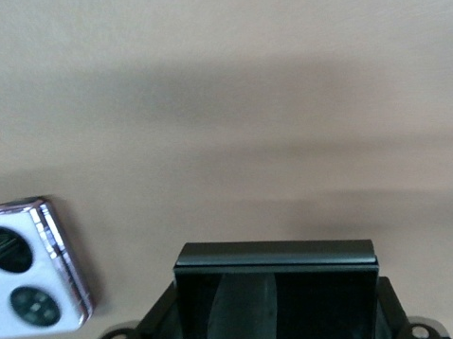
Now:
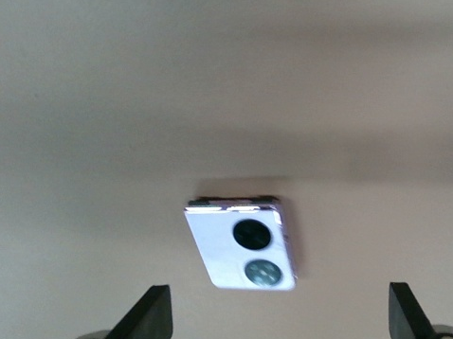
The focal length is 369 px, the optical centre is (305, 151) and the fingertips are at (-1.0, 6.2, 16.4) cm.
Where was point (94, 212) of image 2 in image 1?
out of view
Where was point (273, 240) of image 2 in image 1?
[36, 256]
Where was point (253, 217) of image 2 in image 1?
[1, 224]
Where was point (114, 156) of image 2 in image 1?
out of view
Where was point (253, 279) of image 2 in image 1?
[24, 320]
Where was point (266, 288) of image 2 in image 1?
[42, 331]
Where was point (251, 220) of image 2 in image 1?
[1, 229]
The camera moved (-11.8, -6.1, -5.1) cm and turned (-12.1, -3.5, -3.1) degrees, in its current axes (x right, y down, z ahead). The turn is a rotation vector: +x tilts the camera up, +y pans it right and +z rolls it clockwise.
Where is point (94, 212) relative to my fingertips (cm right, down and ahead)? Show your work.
In image 1: out of view, so can't triangulate
Estimated depth ≈ 31.1 cm
Right of the camera ≈ -18.0 cm
Down from the camera ≈ 5.2 cm
From the fingertips = (right, down, depth) - fingertips = (-18.0, 5.2, 31.1) - (-1.0, 6.2, 16.4) = (-17.0, -1.0, 14.7) cm
If I closed now, would that point be between the fingertips? no
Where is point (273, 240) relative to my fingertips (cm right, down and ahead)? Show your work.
In image 1: (36, 256)
Lens distortion: small
With the camera's turn undone = (36, 256) rotated by (12.1, 3.5, 3.1) degrees = (74, 160)
Shift in x = 74 - 273 = -199 px
Pixels from centre = 74 - 305 = -231 px
Depth = (focal length * move right - pixels from centre * move ahead) / shift = (369 * (-11.8) - (-231) * (-5.1)) / (-199) = (-4354.2 - 1178.1) / (-199) = -5532.3 / (-199) = 27.8 cm
Right of the camera = (x - centre x) * depth / focal length = (273 - 305) * 27.8 / 369 = -2.4 cm
Down from the camera = (y - centre y) * depth / focal length = (240 - 151) * 27.8 / 369 = 6.7 cm
From the fingertips = (right, down, depth) - fingertips = (-2.4, 6.7, 27.8) - (-1.0, 6.2, 16.4) = (-1.4, 0.5, 11.4) cm
If I closed now, would that point be between the fingertips? no
